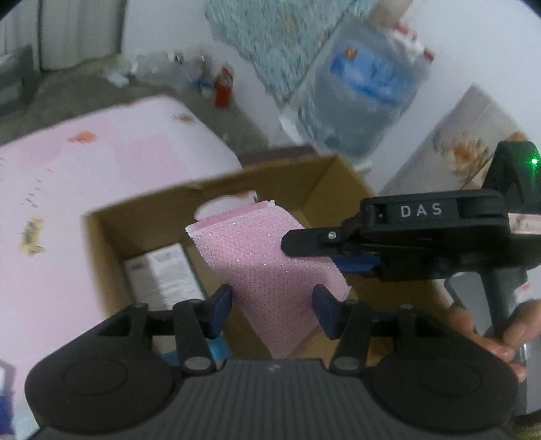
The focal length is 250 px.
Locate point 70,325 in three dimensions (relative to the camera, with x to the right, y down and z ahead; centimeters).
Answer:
(-22.0, 10.4, 19.4)

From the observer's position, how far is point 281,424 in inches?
1.56

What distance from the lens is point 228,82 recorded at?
1.310 m

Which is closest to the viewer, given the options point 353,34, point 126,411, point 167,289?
point 126,411

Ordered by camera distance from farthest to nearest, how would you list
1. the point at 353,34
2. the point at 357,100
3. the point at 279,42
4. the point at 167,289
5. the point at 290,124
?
the point at 279,42 > the point at 290,124 > the point at 357,100 > the point at 353,34 > the point at 167,289

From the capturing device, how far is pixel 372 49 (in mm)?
408

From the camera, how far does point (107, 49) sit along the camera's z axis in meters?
1.330

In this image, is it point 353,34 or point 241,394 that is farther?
point 353,34

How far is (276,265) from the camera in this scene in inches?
6.31

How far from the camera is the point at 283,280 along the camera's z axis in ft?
0.522

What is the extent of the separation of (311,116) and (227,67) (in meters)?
1.073

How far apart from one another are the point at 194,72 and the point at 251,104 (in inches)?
18.45

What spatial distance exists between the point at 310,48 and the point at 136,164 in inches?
33.28

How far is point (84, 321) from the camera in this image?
0.204 meters

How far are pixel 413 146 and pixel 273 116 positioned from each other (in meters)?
0.741

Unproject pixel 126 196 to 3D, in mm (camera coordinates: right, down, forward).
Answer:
(-200, -46, 303)

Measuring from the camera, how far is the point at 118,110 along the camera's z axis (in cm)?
39.5

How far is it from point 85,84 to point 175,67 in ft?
2.239

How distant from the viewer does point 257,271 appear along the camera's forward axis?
0.156 metres

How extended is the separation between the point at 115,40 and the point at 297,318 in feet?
7.735

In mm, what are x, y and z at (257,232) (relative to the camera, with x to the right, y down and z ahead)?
(-10, 1, 167)

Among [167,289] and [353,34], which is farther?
[353,34]

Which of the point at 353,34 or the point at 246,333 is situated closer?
the point at 246,333
